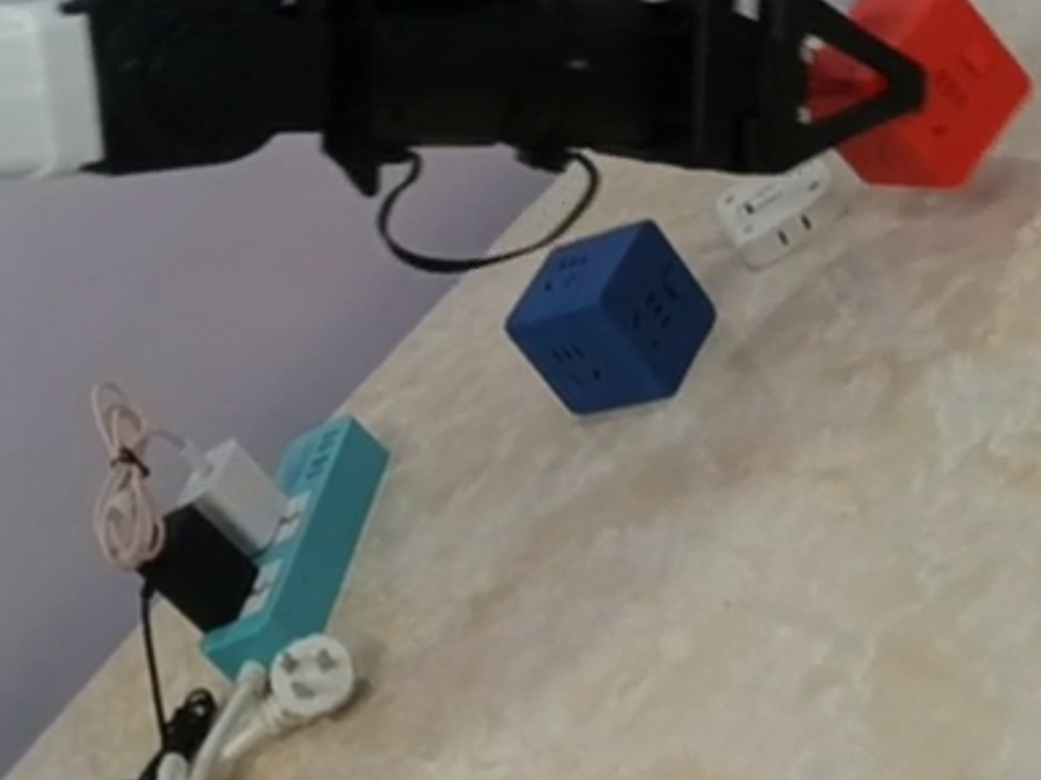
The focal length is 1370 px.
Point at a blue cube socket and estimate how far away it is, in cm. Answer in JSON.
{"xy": [614, 318], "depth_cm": 57.1}
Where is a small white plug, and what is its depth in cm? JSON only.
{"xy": [767, 216], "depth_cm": 62.6}
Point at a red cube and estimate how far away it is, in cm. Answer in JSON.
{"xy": [977, 87], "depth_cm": 49.9}
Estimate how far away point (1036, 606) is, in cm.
38.8
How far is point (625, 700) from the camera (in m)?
0.468
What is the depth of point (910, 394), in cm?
49.6
